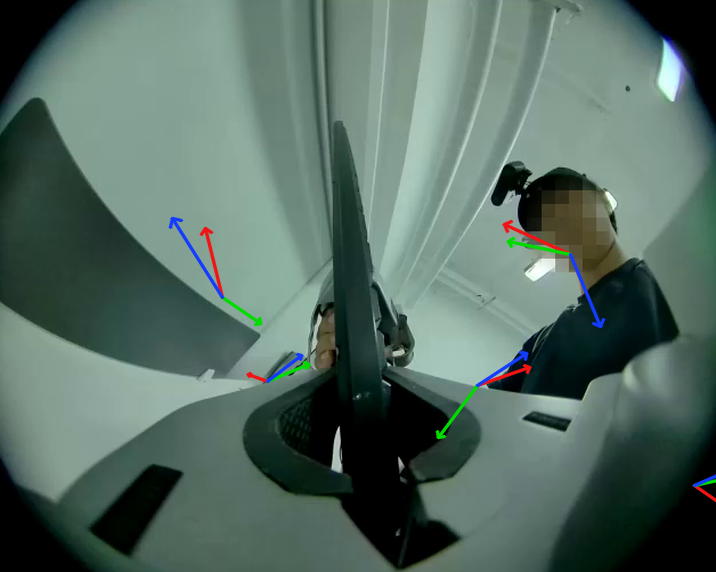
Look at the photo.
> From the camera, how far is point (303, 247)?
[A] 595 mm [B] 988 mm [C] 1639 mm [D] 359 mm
[B]
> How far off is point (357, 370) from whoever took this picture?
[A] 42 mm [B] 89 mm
[B]
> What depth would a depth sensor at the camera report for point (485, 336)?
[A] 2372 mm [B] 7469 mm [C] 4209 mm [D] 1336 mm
[A]
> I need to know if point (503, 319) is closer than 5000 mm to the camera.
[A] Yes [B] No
[A]
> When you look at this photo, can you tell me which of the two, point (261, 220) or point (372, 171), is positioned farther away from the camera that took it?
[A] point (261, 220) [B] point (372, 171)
[B]
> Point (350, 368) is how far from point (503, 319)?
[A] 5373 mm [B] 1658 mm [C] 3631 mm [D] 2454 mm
[C]
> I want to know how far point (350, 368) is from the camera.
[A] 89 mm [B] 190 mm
[A]
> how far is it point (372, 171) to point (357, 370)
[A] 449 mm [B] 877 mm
[B]
